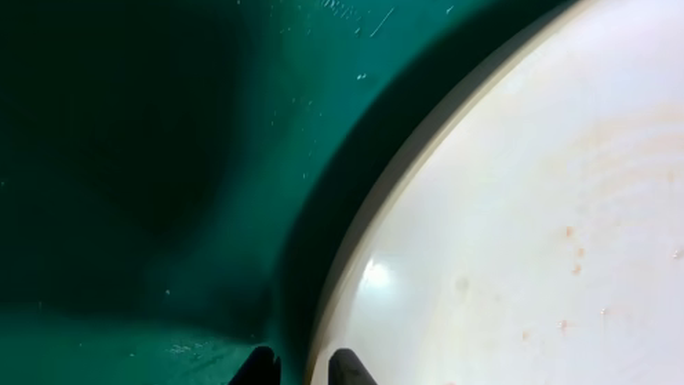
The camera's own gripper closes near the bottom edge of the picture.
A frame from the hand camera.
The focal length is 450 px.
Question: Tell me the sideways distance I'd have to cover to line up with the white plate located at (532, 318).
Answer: Right: 6.2 cm.

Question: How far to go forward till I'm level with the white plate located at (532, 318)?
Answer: 2.3 cm.

